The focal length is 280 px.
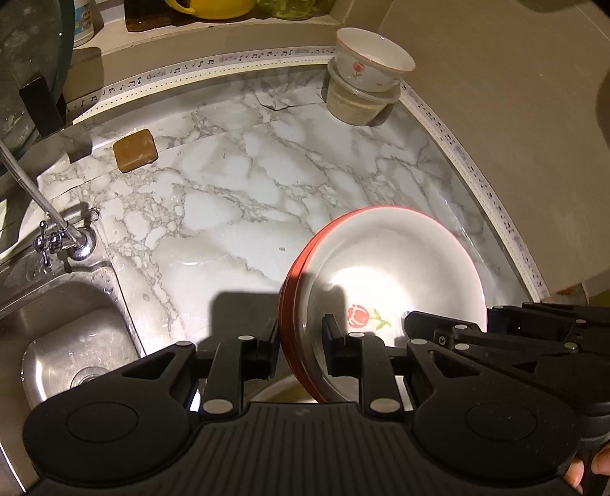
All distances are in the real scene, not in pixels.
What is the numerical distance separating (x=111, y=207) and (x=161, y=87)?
15.5 cm

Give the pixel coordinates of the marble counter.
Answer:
(248, 183)

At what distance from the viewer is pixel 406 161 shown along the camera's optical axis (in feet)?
1.321

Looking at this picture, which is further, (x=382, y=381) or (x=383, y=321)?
(x=383, y=321)

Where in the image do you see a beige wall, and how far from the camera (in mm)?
(514, 114), 251 mm

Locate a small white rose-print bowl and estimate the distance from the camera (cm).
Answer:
(371, 61), 27.5 cm

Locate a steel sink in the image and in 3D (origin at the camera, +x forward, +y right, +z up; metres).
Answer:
(64,324), at (0.305, -0.352, -0.106)

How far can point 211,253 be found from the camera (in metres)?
0.274

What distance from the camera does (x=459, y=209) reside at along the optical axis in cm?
37.9

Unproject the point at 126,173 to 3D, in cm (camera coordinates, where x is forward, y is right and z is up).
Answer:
(27.9, -20.5, 9.4)

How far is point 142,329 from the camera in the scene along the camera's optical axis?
230mm

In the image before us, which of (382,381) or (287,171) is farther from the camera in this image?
(287,171)

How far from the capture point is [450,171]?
0.365 metres

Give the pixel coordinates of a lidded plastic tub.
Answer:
[356, 104]

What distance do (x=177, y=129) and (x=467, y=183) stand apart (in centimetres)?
39.9

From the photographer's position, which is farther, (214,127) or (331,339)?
(214,127)

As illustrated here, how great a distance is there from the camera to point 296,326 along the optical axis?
0.398 ft

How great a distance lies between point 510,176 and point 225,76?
1.315 feet

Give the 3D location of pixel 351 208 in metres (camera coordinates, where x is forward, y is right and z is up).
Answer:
(0.339, 0.059, 0.054)

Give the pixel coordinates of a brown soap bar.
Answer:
(135, 149)

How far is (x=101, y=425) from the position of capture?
4.4 cm

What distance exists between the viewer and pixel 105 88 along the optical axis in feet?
0.756

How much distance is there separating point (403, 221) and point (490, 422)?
11.8 cm
